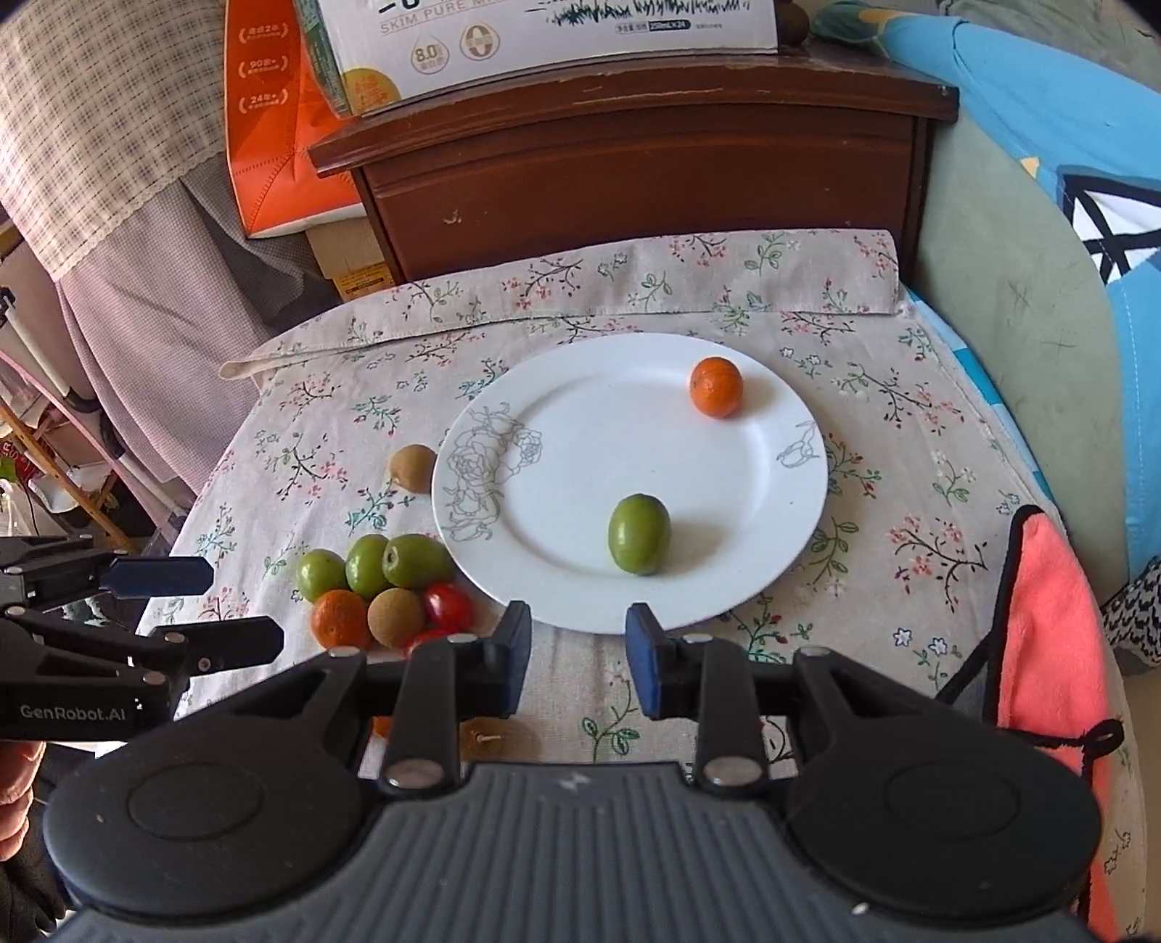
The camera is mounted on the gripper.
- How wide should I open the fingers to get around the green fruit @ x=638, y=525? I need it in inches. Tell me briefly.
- About 1.0 in.
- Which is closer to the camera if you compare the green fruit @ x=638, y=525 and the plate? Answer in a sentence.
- The closer one is the green fruit.
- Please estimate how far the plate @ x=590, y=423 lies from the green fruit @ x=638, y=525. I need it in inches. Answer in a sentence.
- It comes to 3.8 in.
